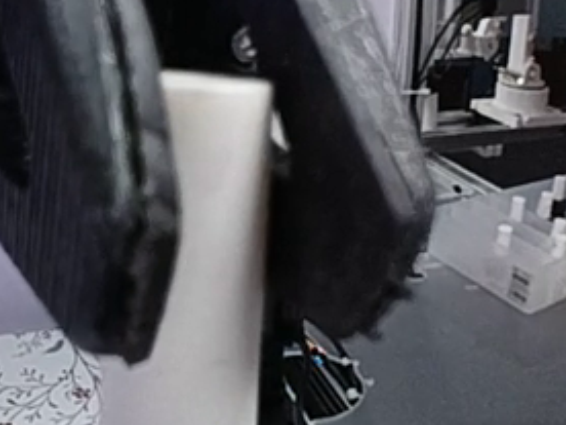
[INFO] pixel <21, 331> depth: 70.1cm
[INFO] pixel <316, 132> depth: 5.5cm
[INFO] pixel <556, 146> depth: 132.4cm
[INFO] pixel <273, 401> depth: 55.5cm
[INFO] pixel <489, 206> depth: 79.5cm
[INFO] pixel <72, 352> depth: 61.5cm
